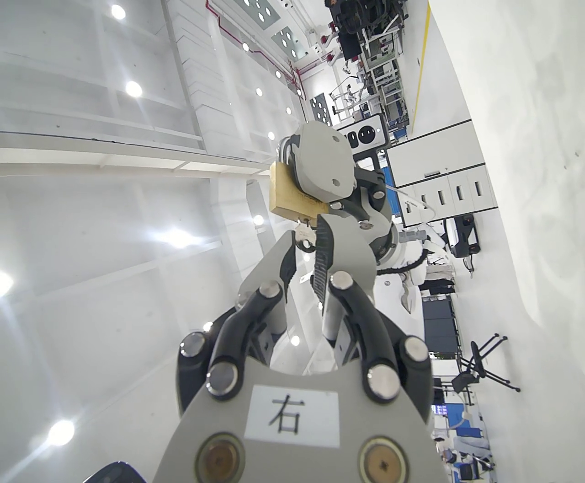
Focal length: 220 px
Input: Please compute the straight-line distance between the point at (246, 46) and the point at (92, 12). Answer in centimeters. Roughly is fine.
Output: About 342 cm apart.
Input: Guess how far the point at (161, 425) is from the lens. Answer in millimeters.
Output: Somewhere near 2717 mm.
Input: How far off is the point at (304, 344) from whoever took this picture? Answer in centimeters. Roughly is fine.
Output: The point at (304, 344) sits about 501 cm away.
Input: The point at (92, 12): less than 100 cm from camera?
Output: no
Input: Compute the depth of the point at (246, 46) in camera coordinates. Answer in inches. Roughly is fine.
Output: Roughly 210 in.
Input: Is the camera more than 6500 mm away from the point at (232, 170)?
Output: no
